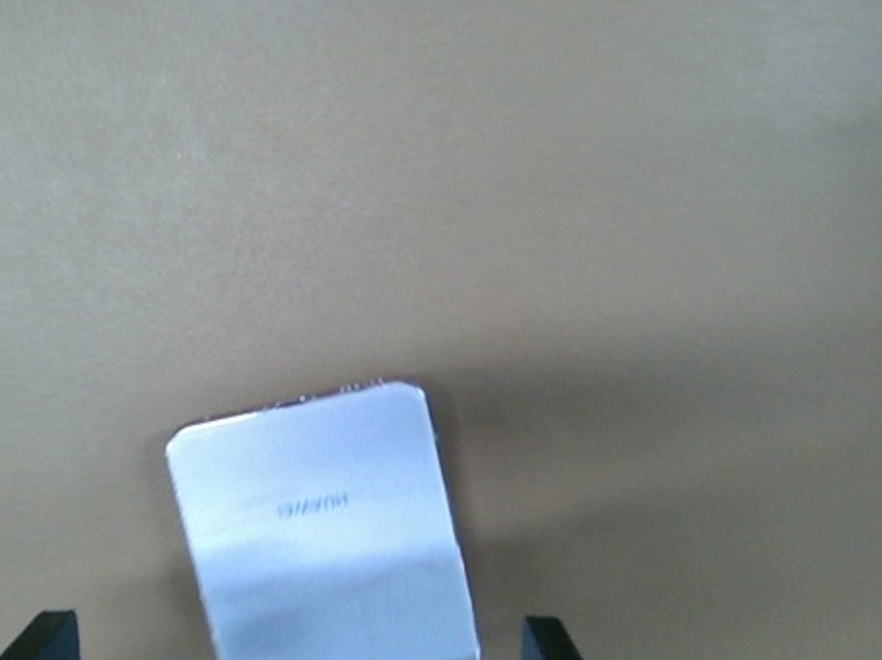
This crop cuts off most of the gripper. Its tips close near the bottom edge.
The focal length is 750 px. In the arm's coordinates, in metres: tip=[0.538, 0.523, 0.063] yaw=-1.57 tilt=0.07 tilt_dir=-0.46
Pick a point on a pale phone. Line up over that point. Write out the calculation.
Pale phone: at (325, 544)
Spot straight below the gripper: (311, 565)
Offset right in the picture ≈ 0.004 m
Offset up in the picture ≈ 0.006 m
Picture right, in the arm's axes = (cos(yaw), sin(yaw)) = (cos(-1.57), sin(-1.57)) = (0.001, -1.000)
Picture up, in the arm's axes = (-sin(yaw), cos(yaw)) = (1.000, 0.001)
Move = offset right × picture right + offset up × picture up = 0.004 × (0.001, -1.000) + 0.006 × (1.000, 0.001) = (0.006, -0.004) m
Target = tip + move = (0.538, 0.523) + (0.006, -0.004) = (0.544, 0.519) m
Length of the move = √(0.006² + (-0.004)²) = 0.007 m
Lined up before the move (within 0.02 m)? 0.007 < 0.02, so yes
